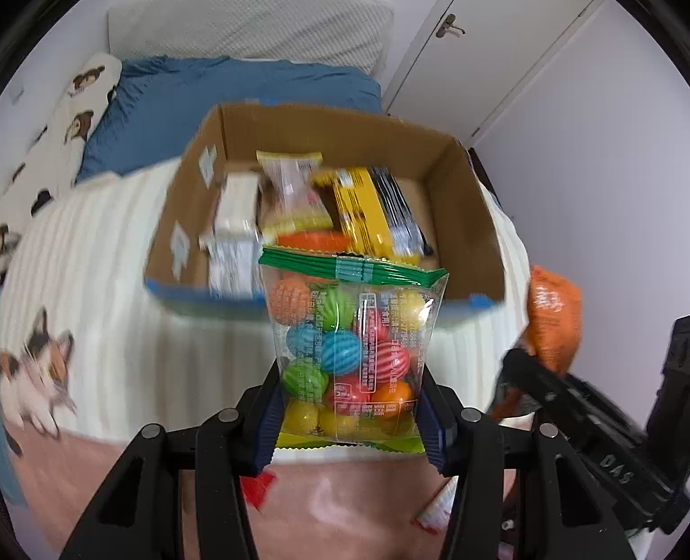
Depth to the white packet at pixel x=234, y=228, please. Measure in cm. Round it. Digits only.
31
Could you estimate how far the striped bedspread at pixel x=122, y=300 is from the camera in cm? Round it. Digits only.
28
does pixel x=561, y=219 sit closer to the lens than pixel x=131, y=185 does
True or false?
false
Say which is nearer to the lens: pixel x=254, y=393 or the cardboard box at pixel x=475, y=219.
pixel x=254, y=393
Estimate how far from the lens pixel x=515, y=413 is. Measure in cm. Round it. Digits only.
15
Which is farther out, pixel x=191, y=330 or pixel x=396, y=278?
pixel x=191, y=330
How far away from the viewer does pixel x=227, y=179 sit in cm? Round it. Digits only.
33
